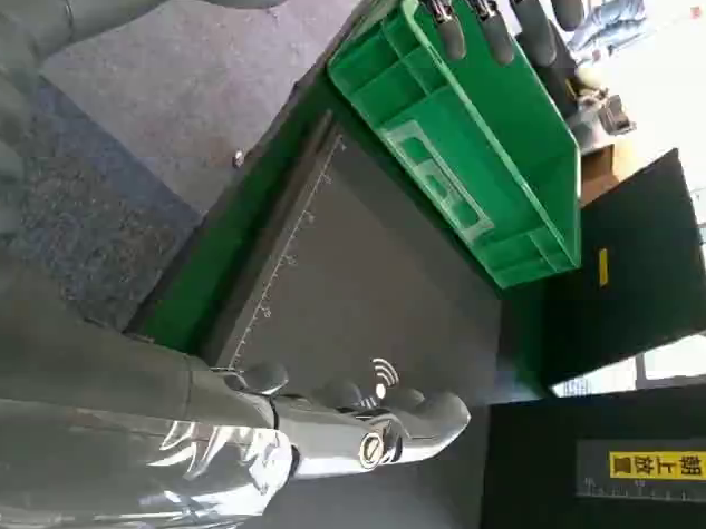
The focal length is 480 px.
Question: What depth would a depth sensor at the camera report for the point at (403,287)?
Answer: 0.483 m.

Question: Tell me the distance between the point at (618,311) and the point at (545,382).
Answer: 0.144 m.

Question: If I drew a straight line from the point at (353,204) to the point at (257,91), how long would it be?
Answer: 1.219 m.

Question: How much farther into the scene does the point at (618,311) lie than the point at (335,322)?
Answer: 0.283 m.

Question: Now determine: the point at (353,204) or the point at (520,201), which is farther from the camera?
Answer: The point at (520,201).

